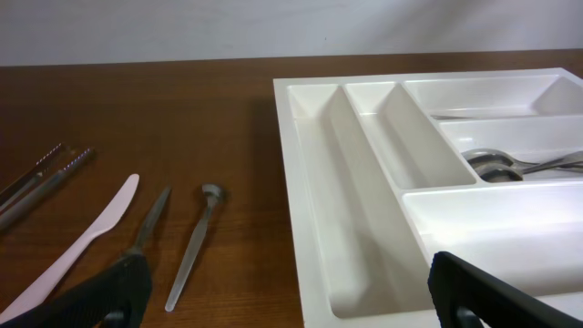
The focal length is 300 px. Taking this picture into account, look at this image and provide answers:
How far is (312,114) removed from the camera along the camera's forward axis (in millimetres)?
418

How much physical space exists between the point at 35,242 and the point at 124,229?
77 millimetres

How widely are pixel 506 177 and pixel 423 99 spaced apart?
6.22 inches

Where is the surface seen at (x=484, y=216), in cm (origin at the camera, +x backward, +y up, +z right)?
(-27.4, -4.8, 17.8)

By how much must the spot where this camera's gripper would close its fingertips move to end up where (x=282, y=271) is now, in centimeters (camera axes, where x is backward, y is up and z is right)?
(-15.5, -5.6, -0.8)

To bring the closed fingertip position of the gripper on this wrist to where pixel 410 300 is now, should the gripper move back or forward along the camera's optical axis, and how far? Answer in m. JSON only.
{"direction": "forward", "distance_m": 0.128}

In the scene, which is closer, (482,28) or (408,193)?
(408,193)

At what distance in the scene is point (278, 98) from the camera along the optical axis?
378 millimetres

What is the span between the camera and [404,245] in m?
0.23

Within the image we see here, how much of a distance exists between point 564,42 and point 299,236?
784 millimetres

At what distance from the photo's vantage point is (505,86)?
1.406 ft

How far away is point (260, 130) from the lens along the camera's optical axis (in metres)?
0.40

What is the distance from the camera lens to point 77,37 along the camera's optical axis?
536 mm

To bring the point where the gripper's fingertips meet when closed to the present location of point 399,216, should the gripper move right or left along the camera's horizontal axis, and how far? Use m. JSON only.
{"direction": "right", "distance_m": 0.087}

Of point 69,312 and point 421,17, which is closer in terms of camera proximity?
point 69,312

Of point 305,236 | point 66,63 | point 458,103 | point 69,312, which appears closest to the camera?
point 69,312

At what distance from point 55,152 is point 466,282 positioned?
450 millimetres

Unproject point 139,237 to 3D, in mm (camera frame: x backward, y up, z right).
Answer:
(-272, -67, -142)

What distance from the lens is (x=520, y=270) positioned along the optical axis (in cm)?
25.0

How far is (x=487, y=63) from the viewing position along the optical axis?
580mm

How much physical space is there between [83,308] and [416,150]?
1.154ft

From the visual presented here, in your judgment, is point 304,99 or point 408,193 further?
point 304,99

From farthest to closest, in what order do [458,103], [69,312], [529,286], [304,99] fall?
1. [458,103]
2. [304,99]
3. [529,286]
4. [69,312]

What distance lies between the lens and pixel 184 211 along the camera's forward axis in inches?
11.72

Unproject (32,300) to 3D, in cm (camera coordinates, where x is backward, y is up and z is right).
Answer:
(-22.6, -10.4, -20.1)

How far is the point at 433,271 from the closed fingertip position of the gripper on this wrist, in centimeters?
4.6

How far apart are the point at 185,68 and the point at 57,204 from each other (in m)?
0.34
